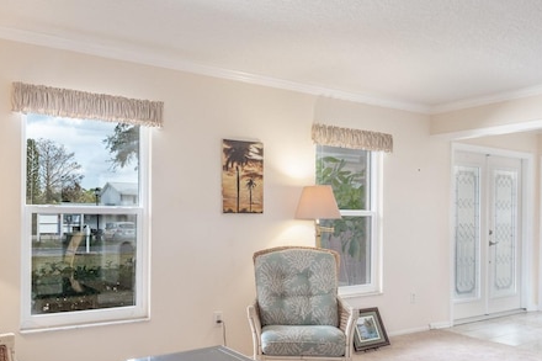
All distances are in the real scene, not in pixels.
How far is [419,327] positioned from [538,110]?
243 cm

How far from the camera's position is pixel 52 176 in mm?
3260

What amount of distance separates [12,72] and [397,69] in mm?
2890

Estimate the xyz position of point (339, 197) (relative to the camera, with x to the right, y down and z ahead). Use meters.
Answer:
(0.67, 0.18, 4.82)

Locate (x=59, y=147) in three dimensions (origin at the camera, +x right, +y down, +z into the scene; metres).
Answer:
(-1.48, -0.23, 3.30)

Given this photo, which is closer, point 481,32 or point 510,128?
point 481,32

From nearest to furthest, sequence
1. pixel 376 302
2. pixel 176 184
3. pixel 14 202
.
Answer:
1. pixel 14 202
2. pixel 176 184
3. pixel 376 302

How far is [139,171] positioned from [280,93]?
4.85ft

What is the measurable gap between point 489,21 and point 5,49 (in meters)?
3.04

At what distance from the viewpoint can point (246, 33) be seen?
10.6ft

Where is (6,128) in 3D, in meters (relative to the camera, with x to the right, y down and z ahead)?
(-1.72, -0.34, 3.05)

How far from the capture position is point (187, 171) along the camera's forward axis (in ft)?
12.3

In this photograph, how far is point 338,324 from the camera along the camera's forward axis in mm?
3447

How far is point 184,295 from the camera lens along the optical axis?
12.1 ft

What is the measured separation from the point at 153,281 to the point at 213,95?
61.4 inches

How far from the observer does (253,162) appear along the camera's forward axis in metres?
4.12

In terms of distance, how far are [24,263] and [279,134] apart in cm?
232

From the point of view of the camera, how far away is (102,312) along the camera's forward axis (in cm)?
337

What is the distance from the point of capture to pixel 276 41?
3.38 metres

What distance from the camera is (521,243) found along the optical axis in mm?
6637

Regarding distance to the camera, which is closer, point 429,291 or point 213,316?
point 213,316

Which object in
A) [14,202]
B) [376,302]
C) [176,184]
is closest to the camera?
[14,202]

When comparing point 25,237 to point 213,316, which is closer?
point 25,237
